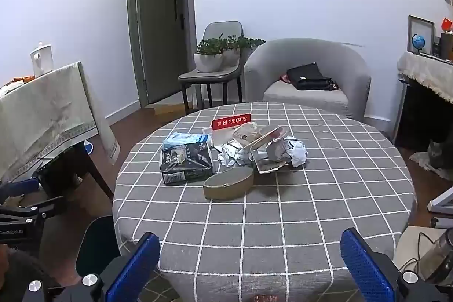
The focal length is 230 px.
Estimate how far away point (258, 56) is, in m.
1.206
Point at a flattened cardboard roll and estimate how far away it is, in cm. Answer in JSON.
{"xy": [229, 183], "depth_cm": 26.3}
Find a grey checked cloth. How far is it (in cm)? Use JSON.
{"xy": [268, 213], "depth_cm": 24.9}
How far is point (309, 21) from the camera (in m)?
1.412
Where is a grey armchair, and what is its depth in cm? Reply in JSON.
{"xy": [308, 52], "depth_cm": 145.8}
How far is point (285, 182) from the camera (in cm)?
29.4
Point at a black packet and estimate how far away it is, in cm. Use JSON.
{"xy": [186, 163], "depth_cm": 29.6}
